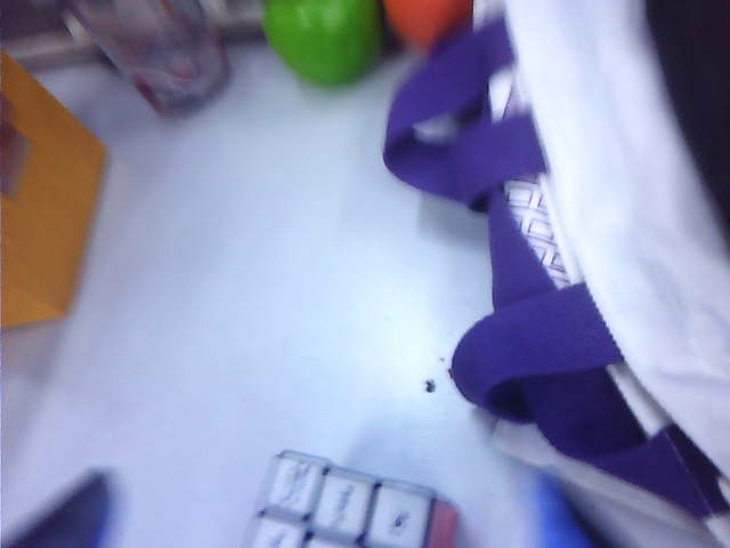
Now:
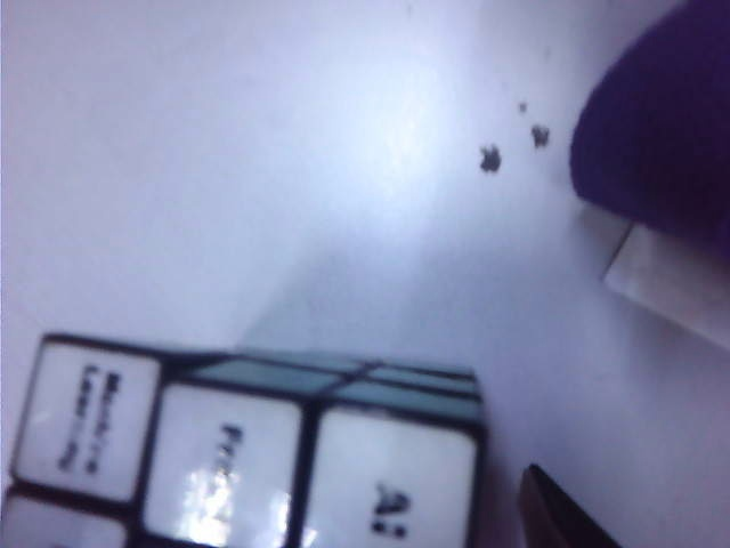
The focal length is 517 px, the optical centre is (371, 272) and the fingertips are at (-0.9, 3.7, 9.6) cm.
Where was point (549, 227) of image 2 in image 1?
[460, 419]
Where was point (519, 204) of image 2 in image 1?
[445, 408]
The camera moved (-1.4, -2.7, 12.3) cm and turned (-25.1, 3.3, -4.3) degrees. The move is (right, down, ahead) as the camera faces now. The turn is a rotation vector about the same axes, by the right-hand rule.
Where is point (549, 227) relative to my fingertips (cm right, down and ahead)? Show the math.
In image 1: (460, 419)
Lens distortion: small
With the camera's turn undone = (460, 419) rotated by (25.1, -3.3, 4.3) degrees = (425, 193)
Parallax in x = 425 - 549 = -124 px
Pixels from centre = 425 - 371 = 54 px
Depth = (focal length × move right - pixels from centre × move ahead) / parallax = (517 × (-1.4) - 54 × 12.3) / (-124) = (-723.8 - 664.2) / (-124) = -1388 / (-124) = 11.2 cm
Right of the camera = (x - centre x) × depth / focal length = (549 - 371) × 11.2 / 517 = 3.9 cm
Down from the camera = (y - centre y) × depth / focal length = (227 - 272) × 11.2 / 517 = -1.0 cm
Offset = (right, down, depth) - fingertips = (3.9, -1.0, 11.2) - (-0.9, 3.7, 9.6) = (4.8, -4.7, 1.6) cm
Would closing now pinch that exact spot? no
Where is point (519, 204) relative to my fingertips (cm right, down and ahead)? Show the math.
In image 1: (445, 408)
Lens distortion: small
With the camera's turn undone = (445, 408) rotated by (25.1, -3.3, 4.3) degrees = (412, 181)
Parallax in x = 412 - 519 = -107 px
Pixels from centre = 412 - 371 = 41 px
Depth = (focal length × move right - pixels from centre × move ahead) / parallax = (517 × (-1.4) - 41 × 12.3) / (-107) = (-723.8 - 504.3) / (-107) = -1228.1 / (-107) = 11.5 cm
Right of the camera = (x - centre x) × depth / focal length = (519 - 371) × 11.5 / 517 = 3.3 cm
Down from the camera = (y - centre y) × depth / focal length = (204 - 272) × 11.5 / 517 = -1.5 cm
Offset = (right, down, depth) - fingertips = (3.3, -1.5, 11.5) - (-0.9, 3.7, 9.6) = (4.2, -5.2, 1.9) cm
Would closing now pinch that exact spot? no
